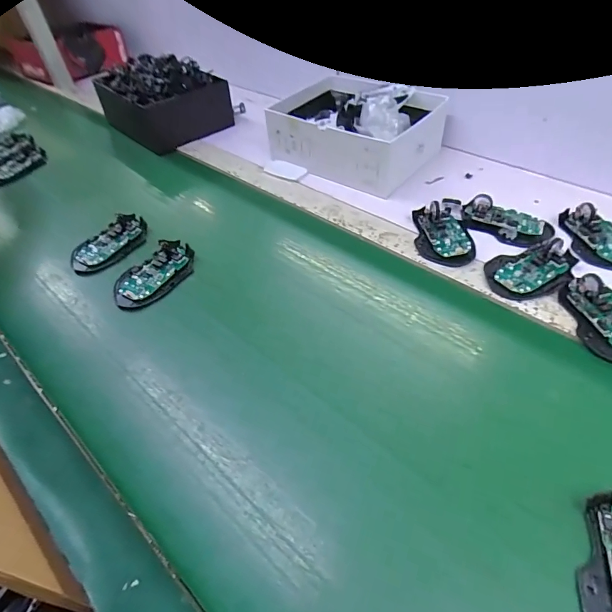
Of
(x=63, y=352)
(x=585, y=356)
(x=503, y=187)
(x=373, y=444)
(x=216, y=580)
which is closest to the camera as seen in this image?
(x=216, y=580)

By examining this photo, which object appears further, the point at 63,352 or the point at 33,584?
the point at 63,352

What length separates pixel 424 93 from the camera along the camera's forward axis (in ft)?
2.155

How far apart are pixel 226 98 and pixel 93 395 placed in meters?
0.630

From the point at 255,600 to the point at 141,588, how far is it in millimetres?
84

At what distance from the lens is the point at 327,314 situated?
453mm

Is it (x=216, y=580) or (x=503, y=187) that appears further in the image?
(x=503, y=187)

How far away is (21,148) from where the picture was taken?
80.0 cm

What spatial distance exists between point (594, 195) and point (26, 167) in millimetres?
969

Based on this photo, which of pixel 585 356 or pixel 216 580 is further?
pixel 585 356

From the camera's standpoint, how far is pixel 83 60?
1.069 meters

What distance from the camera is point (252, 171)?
2.254 feet

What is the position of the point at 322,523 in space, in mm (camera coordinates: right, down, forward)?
(13, 170, 313)

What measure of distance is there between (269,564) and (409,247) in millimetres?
391

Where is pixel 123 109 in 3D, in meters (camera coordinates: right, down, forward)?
(-0.345, -0.371, 0.757)

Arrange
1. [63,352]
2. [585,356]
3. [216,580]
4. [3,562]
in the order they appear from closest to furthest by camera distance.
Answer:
[3,562] < [216,580] < [585,356] < [63,352]

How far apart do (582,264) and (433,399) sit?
0.267 m

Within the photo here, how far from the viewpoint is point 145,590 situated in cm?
29.0

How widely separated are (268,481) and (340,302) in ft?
0.684

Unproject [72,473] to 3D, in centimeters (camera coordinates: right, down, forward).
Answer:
(-20.2, 14.5, 34.7)

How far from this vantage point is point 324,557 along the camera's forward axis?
299mm

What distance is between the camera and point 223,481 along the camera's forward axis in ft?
1.102

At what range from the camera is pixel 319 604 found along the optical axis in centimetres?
28.1
